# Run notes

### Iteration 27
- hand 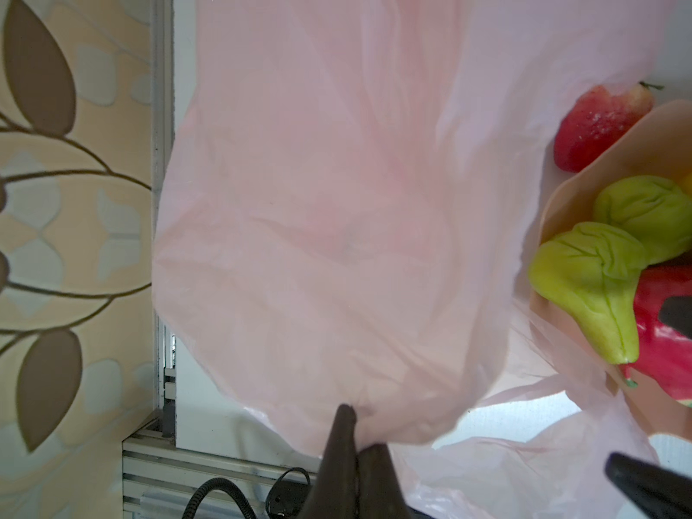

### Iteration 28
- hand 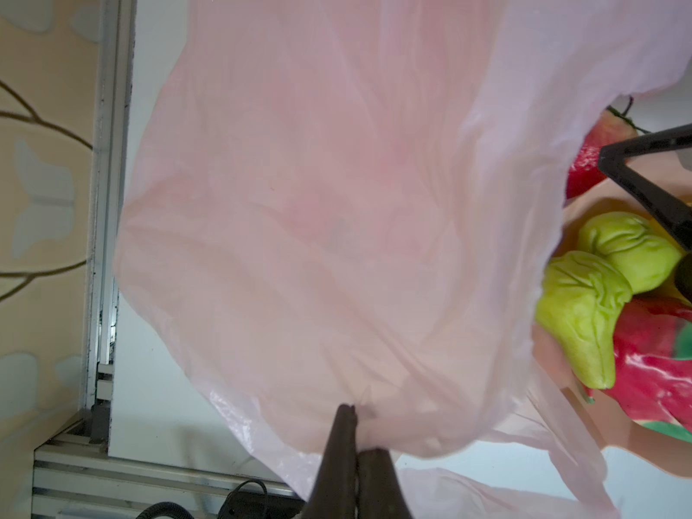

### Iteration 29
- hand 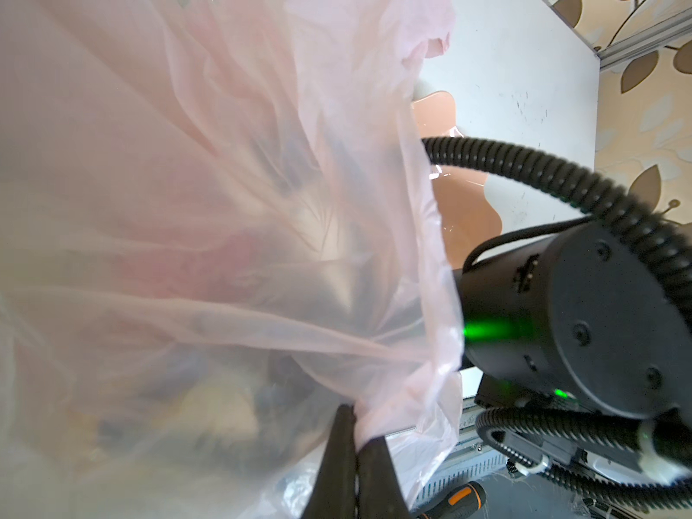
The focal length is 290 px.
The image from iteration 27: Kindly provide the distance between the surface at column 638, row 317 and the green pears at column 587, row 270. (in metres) It comes to 0.052m.
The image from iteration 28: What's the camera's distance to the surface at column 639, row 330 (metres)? Maybe 0.207m.
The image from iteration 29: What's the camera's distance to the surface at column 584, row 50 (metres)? The depth is 0.635m.
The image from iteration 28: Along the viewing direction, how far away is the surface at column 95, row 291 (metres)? The camera is 0.353m from the surface at column 95, row 291.
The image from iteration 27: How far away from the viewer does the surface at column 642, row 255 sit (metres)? The depth is 0.191m.
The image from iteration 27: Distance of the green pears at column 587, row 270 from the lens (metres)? 0.196m or so.
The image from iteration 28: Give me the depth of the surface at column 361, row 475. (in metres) It's roughly 0.068m from the lens.
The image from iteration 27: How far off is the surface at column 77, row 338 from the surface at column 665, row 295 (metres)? roughly 0.534m
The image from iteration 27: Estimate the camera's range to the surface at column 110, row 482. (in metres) That's 0.372m.
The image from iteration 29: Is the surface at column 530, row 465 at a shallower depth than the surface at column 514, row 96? yes
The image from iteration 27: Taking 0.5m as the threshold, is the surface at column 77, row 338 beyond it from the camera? no
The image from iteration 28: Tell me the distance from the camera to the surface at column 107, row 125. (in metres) Around 0.338m.
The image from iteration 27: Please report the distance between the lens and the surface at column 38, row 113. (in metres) 0.285m or so.
